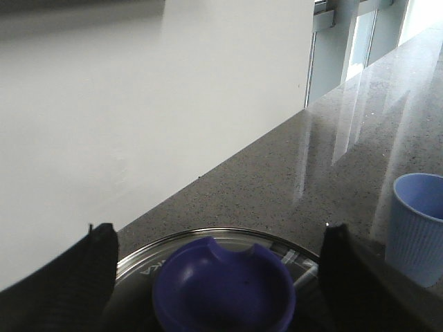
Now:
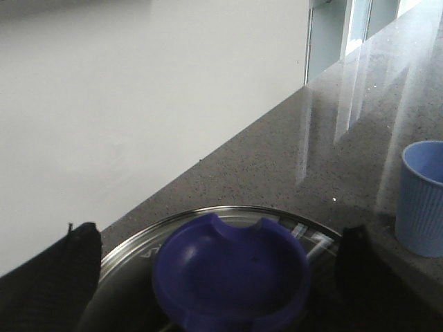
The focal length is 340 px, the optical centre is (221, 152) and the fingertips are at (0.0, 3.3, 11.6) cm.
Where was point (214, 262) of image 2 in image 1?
[209, 283]
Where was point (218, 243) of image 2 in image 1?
[213, 265]
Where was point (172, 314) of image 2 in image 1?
[169, 329]
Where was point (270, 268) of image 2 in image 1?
[260, 291]
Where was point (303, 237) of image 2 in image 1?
[294, 263]
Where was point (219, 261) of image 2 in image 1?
[214, 283]
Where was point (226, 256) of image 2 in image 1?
[220, 278]
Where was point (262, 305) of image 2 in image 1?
[250, 325]
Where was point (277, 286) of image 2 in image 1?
[266, 309]
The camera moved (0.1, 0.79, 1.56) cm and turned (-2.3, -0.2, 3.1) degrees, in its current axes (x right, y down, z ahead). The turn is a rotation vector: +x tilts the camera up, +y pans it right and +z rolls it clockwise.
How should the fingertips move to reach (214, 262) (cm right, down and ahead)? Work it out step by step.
Same point in image 1: (209, 283)
Lens distortion: small
With the camera's turn undone = (209, 283) rotated by (2.3, 0.2, -3.1) degrees = (217, 268)
Parallax in y = 268 - 262 = 6 px, too small to triangulate
Depth ≈ 14.8 cm
Right of the camera = (x - centre x) × depth / focal length = (214 - 221) × 14.8 / 340 = -0.3 cm
Down from the camera = (y - centre y) × depth / focal length = (262 - 152) × 14.8 / 340 = 4.8 cm
Offset = (right, down, depth) - fingertips = (-0.3, 4.8, 14.8) - (0.0, 3.3, 11.6) = (-0.3, 1.5, 3.2) cm
Between the fingers? no
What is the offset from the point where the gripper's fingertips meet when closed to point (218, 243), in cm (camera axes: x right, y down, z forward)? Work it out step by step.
Same point in image 1: (213, 265)
Lens distortion: small
With the camera's turn undone = (213, 265) rotated by (2.3, 0.2, -3.1) degrees = (220, 250)
Parallax in y = 250 - 243 = 7 px, too small to triangulate
Depth ≈ 15.5 cm
Right of the camera = (x - centre x) × depth / focal length = (218 - 221) × 15.5 / 340 = -0.1 cm
Down from the camera = (y - centre y) × depth / focal length = (243 - 152) × 15.5 / 340 = 4.1 cm
Offset = (right, down, depth) - fingertips = (-0.1, 4.1, 15.5) - (0.0, 3.3, 11.6) = (-0.1, 0.8, 3.9) cm
Between the fingers? no
